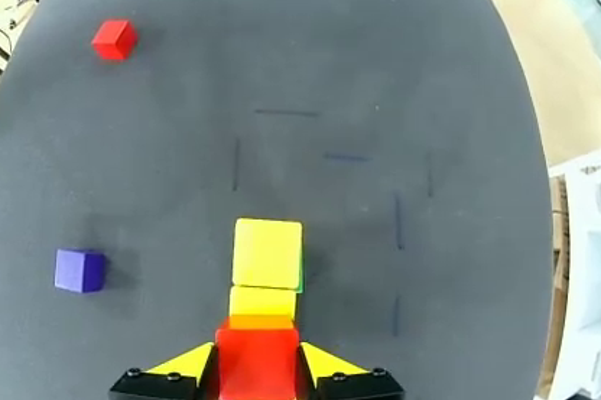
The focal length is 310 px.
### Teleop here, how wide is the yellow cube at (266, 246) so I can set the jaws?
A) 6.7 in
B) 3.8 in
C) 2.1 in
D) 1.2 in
D)

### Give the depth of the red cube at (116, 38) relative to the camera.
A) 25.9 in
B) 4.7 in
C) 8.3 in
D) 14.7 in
C)

